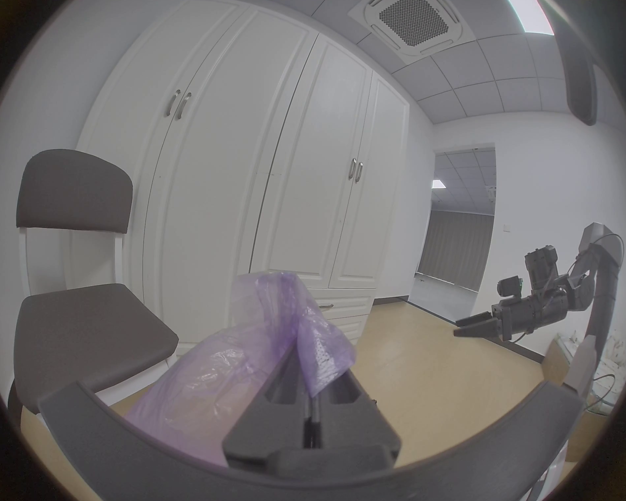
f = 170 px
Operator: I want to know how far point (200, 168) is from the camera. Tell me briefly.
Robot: The range from the camera to point (200, 168) is 19 inches.
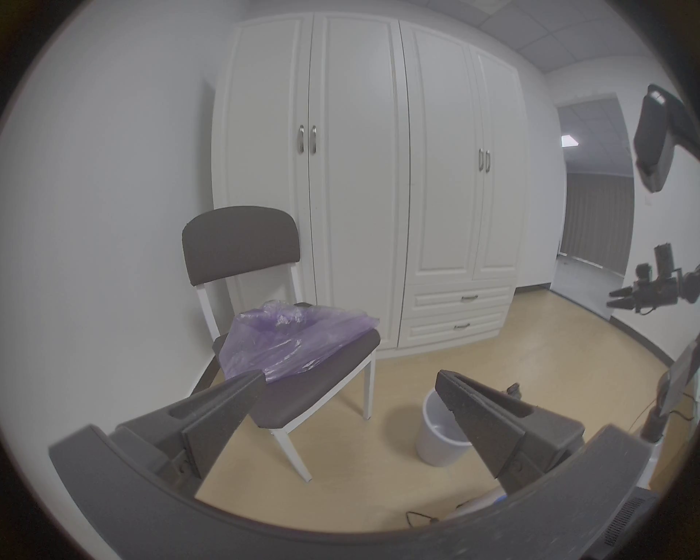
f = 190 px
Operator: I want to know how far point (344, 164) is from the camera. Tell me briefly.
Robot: The range from the camera to point (344, 164) is 25 inches.
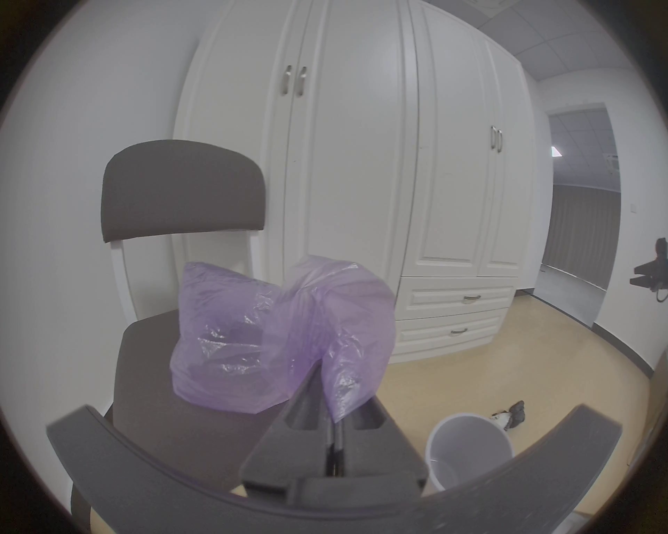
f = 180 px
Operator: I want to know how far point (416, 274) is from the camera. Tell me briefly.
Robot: The range from the camera to point (416, 274) is 24 inches.
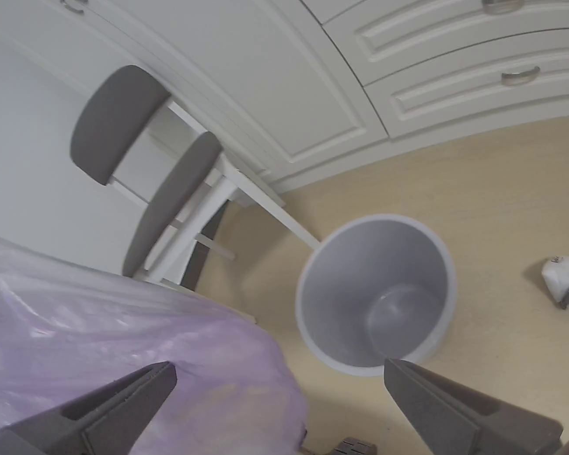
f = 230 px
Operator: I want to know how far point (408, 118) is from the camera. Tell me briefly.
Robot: The range from the camera to point (408, 118) is 22 inches.
